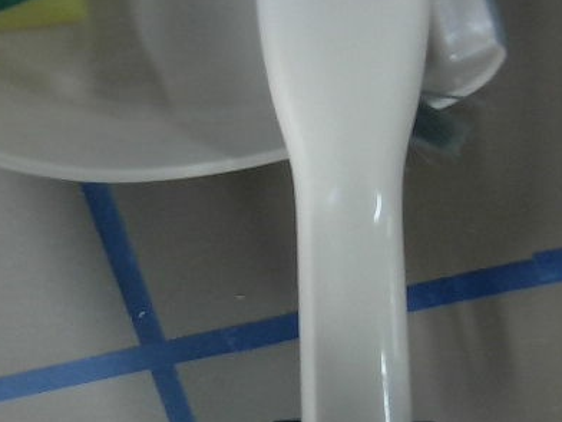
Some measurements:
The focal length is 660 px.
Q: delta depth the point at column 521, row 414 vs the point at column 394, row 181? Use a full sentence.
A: The depth of the point at column 521, row 414 exceeds that of the point at column 394, row 181 by 3.8 inches.
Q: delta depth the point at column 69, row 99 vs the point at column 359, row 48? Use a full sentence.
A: The depth of the point at column 69, row 99 exceeds that of the point at column 359, row 48 by 2.7 inches.
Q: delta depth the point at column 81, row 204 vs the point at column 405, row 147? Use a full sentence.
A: The depth of the point at column 81, row 204 exceeds that of the point at column 405, row 147 by 3.8 inches.
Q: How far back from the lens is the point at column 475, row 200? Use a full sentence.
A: The point at column 475, row 200 appears at a camera distance of 8.4 inches.
